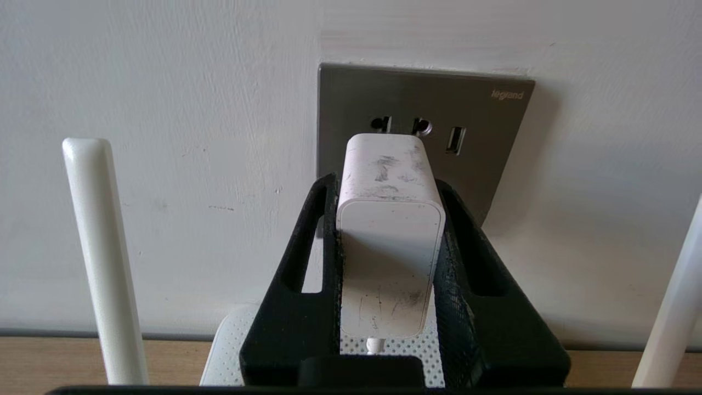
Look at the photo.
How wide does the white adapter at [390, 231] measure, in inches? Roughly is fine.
around 1 in
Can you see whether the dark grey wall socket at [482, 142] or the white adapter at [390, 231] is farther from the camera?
the dark grey wall socket
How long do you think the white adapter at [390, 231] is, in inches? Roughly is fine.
around 3 in
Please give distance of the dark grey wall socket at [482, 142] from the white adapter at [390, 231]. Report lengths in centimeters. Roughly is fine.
around 8 cm
